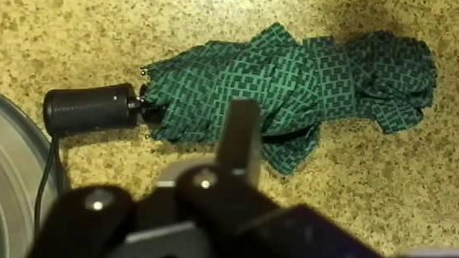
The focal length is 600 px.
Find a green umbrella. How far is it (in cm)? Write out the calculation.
Position in the image: (315, 82)
Opposite edges: (152, 135), (431, 57)
Apparent size = √((431 − 152)² + (135 − 57)²) = 290 px
Physical size ≈ 20.4 cm
Depth = focal length × physical size / apparent size = 600 × 20.4 / 290 = 42.2 cm
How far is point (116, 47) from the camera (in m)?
0.457
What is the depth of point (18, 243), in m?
0.381
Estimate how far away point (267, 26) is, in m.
0.472
